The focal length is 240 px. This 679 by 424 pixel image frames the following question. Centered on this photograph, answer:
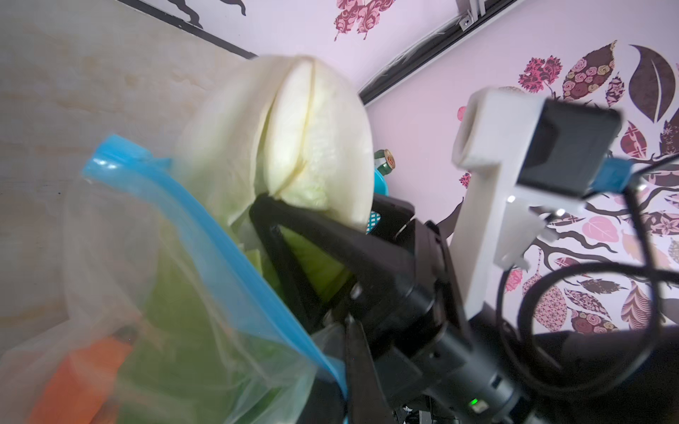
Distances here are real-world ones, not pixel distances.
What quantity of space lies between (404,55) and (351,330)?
0.856m

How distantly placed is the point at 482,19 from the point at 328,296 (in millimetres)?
834

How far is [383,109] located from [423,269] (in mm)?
823

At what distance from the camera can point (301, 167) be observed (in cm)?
10.9

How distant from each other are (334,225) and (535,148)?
0.083 metres

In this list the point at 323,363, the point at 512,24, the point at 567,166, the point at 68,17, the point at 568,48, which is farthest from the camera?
the point at 512,24

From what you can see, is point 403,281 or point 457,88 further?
point 457,88

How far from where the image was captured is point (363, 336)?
81 millimetres

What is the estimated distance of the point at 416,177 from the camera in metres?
0.801

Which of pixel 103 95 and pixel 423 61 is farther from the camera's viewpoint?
pixel 423 61

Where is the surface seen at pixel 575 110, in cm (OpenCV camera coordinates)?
(8.2, -3.0, 8.4)

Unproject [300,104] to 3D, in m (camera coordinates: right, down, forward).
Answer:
(-0.019, -0.041, 0.106)

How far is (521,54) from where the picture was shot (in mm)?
622

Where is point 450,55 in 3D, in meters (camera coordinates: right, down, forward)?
(0.322, -0.414, 0.715)

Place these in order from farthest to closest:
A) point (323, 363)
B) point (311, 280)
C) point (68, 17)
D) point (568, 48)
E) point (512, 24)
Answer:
point (512, 24) > point (568, 48) > point (68, 17) > point (311, 280) > point (323, 363)

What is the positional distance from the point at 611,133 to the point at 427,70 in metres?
0.784

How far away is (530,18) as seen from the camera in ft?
1.990

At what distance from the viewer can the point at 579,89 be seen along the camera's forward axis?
0.565 meters

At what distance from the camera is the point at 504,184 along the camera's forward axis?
0.313 ft

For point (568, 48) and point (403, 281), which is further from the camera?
point (568, 48)

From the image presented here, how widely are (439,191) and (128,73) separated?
75.5cm

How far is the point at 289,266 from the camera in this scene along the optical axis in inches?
4.55

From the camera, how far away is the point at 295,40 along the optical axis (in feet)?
1.821
